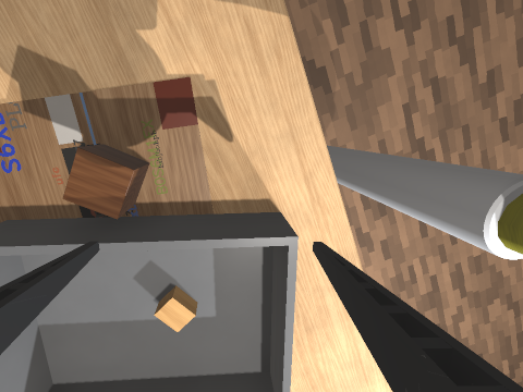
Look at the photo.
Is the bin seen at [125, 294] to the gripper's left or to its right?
Left
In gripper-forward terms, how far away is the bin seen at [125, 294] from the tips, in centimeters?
13.8 cm
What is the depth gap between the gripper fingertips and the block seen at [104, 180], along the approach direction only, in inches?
3.8 in
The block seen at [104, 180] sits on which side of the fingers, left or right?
Left
